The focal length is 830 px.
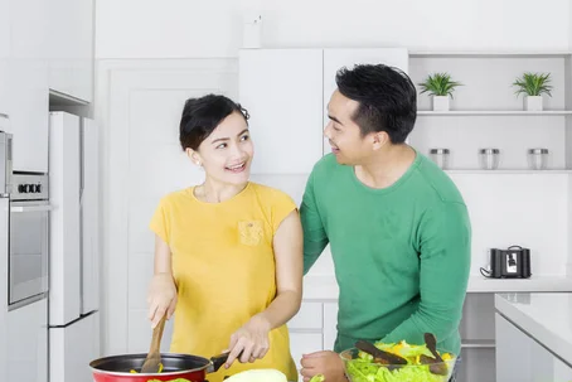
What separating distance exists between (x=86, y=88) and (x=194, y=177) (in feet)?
2.72

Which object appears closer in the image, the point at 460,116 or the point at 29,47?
the point at 29,47

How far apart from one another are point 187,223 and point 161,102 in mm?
2964

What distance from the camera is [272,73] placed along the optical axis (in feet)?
15.5

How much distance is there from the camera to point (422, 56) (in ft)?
16.6

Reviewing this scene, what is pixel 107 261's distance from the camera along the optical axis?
5179 millimetres

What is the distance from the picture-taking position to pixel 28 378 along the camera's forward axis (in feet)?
13.2

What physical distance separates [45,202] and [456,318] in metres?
2.70

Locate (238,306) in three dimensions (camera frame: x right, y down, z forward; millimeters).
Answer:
(-130, 319, 2269)

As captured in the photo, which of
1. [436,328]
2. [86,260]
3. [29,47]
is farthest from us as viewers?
[86,260]

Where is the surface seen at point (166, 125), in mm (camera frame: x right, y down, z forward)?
(-740, -407, 5175)

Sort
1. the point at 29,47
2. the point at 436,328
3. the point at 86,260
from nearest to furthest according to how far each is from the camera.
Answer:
the point at 436,328 < the point at 29,47 < the point at 86,260

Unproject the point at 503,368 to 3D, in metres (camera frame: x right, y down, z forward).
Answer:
(0.99, 0.81, 3.72)

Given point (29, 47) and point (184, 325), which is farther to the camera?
point (29, 47)

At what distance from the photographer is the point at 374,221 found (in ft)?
7.50

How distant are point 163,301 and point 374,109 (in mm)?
758

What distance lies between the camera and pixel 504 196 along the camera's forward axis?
508 centimetres

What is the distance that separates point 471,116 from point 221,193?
9.99 ft

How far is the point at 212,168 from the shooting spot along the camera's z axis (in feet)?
7.41

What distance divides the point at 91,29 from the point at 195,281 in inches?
125

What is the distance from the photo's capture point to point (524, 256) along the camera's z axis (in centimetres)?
481

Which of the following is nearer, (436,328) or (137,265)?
(436,328)

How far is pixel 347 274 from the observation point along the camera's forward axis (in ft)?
7.78
